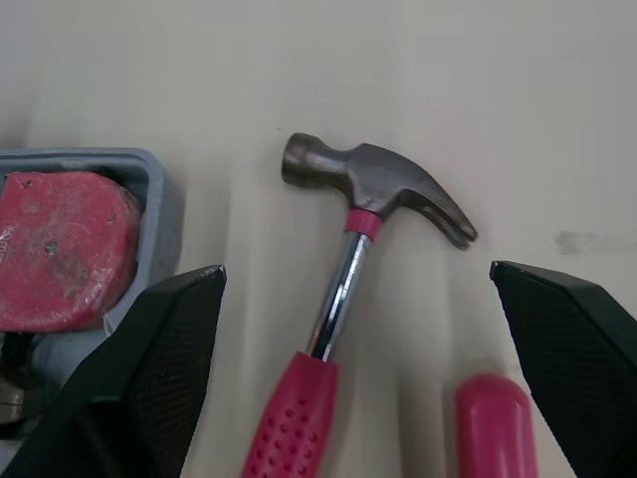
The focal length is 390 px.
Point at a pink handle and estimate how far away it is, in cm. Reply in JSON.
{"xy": [291, 437], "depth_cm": 11.3}
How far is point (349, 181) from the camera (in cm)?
13.6
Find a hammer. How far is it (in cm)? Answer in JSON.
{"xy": [379, 181], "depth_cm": 13.3}
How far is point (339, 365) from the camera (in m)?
0.128
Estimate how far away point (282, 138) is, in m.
0.158
